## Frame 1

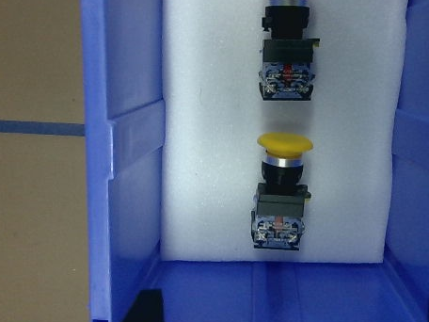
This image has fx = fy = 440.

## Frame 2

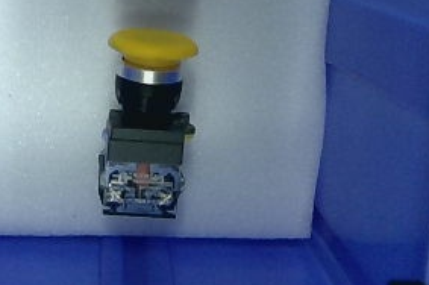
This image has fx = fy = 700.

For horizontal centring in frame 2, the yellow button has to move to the right.
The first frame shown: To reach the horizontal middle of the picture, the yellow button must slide left.
